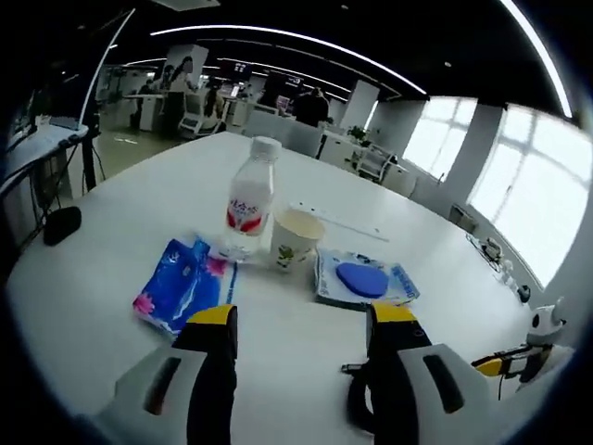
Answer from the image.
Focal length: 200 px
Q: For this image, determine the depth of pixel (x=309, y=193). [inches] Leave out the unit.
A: 22.9
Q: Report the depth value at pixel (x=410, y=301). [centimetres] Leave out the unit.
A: 32.1
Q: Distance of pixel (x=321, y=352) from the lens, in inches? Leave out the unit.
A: 7.7
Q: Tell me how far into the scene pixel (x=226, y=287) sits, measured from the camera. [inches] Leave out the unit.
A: 9.0
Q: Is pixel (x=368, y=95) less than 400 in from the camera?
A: Yep.
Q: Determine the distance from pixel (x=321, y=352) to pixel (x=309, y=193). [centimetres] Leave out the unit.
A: 45.5
